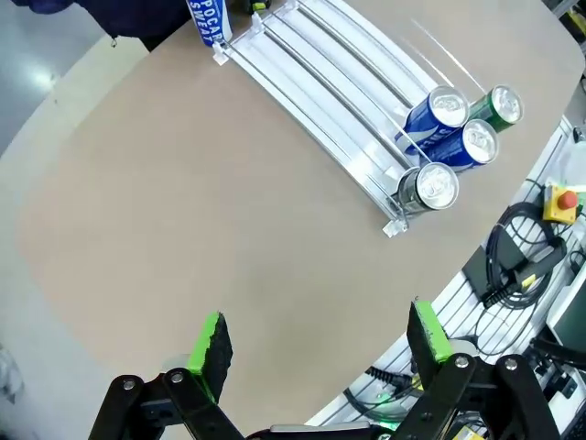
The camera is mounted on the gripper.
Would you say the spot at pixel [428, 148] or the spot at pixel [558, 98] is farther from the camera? the spot at pixel [558, 98]
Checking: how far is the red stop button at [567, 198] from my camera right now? 52.0 cm
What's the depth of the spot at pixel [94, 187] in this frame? 45.7 cm
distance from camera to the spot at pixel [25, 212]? 45.3 cm
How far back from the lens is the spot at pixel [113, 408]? 9.1 cm
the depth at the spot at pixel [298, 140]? 46.7 cm
